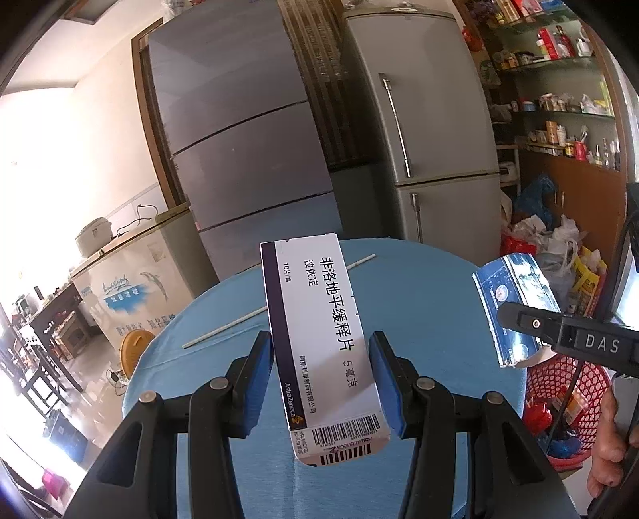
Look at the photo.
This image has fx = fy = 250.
Tell me the distance from the viewpoint to point column 146, row 281.
Options: 364.3cm | 200.4cm | 110.3cm
110.3cm

Tell me the distance from the viewpoint to point column 411, row 177.
Options: 83.6cm | 168.3cm
83.6cm

Tell me the distance from the viewpoint to point column 383, row 267.
Options: 96.3cm | 39.8cm | 61.9cm
61.9cm

Tell me the distance from the viewpoint to the white medicine box near column 319, row 331.
Options: 11.9cm | 18.0cm
11.9cm

